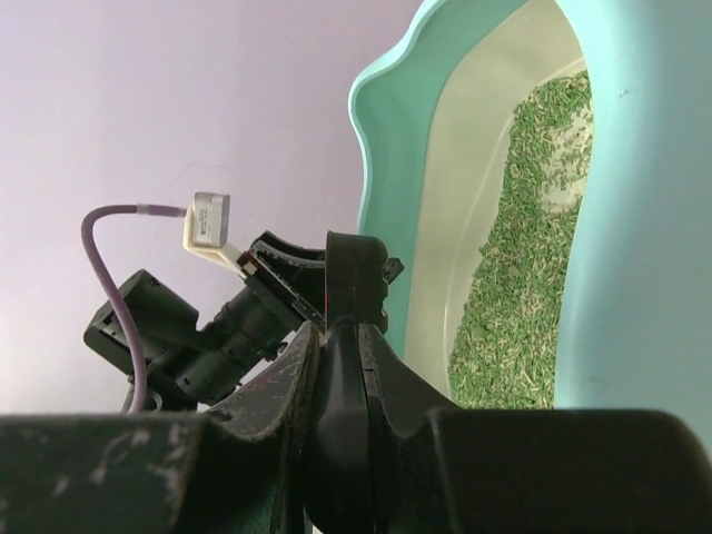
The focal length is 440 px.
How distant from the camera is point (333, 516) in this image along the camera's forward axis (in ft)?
0.252

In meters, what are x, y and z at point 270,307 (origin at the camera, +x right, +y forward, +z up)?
(-0.068, 0.349, -0.030)

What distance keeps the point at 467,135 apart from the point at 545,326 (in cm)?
19.4

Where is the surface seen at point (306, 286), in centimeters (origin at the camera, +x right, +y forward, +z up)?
(-3.9, 34.4, -1.2)

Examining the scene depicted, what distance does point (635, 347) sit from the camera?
0.132m

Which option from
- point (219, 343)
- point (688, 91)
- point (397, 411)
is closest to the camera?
point (397, 411)

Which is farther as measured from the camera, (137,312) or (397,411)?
(137,312)

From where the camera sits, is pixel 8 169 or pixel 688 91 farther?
pixel 8 169

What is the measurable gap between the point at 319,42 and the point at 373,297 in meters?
0.574

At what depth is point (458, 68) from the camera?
36.3cm

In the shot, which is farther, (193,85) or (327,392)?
(193,85)

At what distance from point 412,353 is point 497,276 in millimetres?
114

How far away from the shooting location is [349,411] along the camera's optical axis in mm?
84

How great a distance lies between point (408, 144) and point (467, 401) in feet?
0.797

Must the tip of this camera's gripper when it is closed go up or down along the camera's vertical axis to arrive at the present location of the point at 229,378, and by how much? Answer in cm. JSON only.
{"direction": "down", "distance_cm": 7.1}

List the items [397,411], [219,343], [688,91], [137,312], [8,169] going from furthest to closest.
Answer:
[8,169]
[219,343]
[137,312]
[688,91]
[397,411]

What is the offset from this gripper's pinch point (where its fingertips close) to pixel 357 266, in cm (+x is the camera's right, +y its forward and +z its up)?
(0.4, 3.5, 2.2)

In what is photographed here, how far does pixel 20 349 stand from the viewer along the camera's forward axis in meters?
0.645

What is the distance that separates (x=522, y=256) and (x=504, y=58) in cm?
16.8

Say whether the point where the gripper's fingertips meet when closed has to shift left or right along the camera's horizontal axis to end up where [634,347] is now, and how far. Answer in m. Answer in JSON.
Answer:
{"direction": "right", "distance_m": 0.089}

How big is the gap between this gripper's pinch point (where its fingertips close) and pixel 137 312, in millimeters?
244

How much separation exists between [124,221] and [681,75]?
67.0cm

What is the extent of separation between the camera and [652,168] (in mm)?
125

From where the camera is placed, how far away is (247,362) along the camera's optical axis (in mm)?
367

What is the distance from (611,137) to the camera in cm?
13.0

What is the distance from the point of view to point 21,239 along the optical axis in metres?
0.607

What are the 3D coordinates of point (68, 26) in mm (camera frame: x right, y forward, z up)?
(-371, 557, 316)
